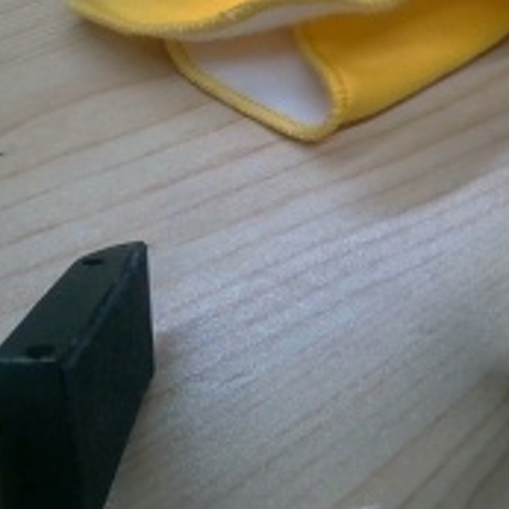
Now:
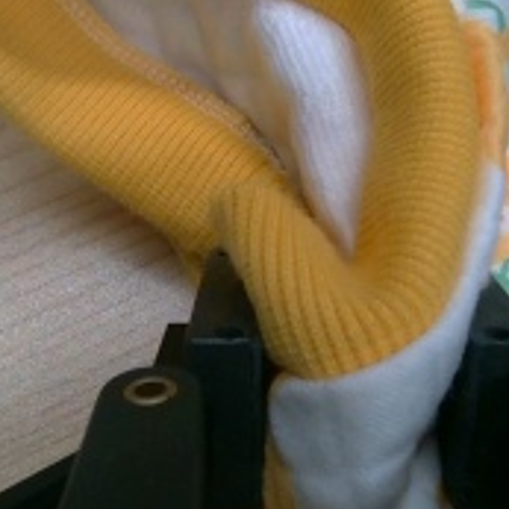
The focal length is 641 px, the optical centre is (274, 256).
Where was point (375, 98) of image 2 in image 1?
out of view
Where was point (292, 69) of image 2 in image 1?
out of view
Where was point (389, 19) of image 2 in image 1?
out of view
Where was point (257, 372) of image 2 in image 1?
on the gripper
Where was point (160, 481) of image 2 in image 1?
on the gripper
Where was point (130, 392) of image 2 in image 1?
on the gripper
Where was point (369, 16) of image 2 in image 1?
out of view
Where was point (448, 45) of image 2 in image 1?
out of view
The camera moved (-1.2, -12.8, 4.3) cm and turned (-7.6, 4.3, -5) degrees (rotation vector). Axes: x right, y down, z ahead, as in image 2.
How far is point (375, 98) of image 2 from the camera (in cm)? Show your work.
Same point in image 1: out of view, so can't triangulate
Depth ≈ 8.3 cm
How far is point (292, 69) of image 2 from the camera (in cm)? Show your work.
Same point in image 1: out of view, so can't triangulate
Depth ≈ 8.4 cm
